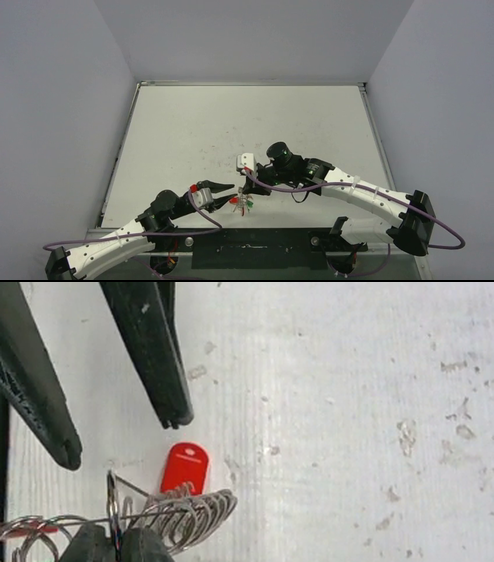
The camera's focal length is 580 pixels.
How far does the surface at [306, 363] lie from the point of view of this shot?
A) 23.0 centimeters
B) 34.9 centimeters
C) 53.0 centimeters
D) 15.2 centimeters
B) 34.9 centimeters
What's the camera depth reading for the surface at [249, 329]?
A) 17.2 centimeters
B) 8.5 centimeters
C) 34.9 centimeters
C) 34.9 centimeters
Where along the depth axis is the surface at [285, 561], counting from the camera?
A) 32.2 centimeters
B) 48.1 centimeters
A) 32.2 centimeters
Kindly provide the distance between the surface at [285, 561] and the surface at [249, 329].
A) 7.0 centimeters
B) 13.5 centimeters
B) 13.5 centimeters
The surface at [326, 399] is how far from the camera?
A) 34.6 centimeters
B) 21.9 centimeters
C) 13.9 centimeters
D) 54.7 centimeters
A) 34.6 centimeters
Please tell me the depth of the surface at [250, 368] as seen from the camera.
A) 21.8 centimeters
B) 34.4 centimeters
B) 34.4 centimeters
